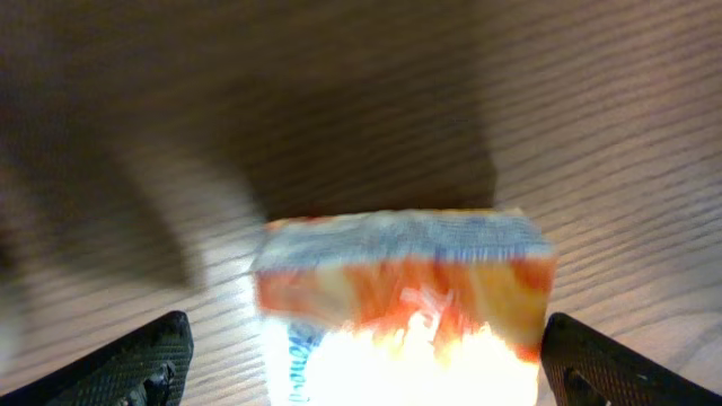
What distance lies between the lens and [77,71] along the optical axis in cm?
8.1

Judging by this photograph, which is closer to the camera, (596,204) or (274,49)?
(274,49)

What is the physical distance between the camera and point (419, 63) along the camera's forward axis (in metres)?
0.093

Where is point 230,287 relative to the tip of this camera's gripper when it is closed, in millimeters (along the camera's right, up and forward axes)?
(-38, 10, 11)

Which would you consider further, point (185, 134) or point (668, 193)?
point (668, 193)

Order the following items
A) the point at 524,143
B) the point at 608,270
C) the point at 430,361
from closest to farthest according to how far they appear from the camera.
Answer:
the point at 430,361
the point at 524,143
the point at 608,270

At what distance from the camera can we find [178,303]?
0.106 m

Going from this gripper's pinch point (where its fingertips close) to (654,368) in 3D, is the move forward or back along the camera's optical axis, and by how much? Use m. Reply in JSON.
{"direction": "back", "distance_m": 0.031}

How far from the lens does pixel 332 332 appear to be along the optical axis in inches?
3.18

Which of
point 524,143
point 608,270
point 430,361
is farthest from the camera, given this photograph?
point 608,270

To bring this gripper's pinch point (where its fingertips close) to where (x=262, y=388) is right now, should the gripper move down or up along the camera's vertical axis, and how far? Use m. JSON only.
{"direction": "down", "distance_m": 0.028}

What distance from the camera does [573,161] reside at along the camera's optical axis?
110mm

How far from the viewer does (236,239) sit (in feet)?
0.333

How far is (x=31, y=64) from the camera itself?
0.259ft

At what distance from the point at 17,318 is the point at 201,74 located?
85 millimetres

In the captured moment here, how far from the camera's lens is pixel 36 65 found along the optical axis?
79 mm

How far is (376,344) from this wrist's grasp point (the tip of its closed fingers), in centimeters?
1.4

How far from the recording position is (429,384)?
0.281ft

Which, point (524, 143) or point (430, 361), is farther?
point (524, 143)

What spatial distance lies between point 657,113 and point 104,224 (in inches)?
6.29

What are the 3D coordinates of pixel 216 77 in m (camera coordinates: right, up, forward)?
(-0.035, 0.030, 0.086)

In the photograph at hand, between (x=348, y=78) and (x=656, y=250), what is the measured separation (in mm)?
124

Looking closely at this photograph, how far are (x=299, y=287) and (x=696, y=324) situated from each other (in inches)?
6.54

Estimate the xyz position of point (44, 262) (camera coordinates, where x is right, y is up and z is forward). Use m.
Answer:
(-0.084, -0.015, 0.095)

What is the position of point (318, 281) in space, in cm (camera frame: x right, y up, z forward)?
(-1.0, -1.7, 7.9)

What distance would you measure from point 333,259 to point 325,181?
0.027 m
